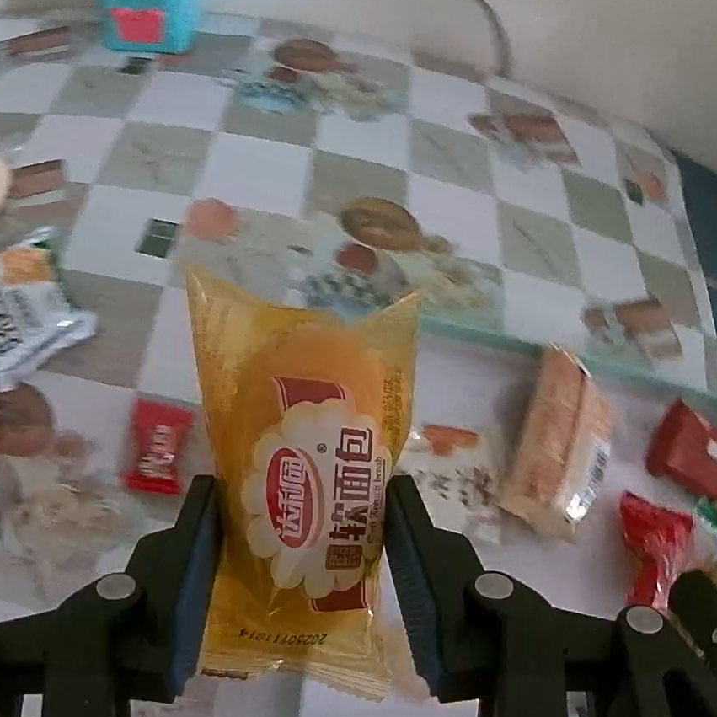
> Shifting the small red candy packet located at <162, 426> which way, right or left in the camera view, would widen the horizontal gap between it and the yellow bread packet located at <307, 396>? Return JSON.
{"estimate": "left"}
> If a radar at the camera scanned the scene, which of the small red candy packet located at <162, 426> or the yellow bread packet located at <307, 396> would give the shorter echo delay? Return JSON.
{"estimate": "the yellow bread packet"}
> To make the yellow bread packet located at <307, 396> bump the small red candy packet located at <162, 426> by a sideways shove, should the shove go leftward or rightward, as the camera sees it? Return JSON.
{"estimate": "leftward"}
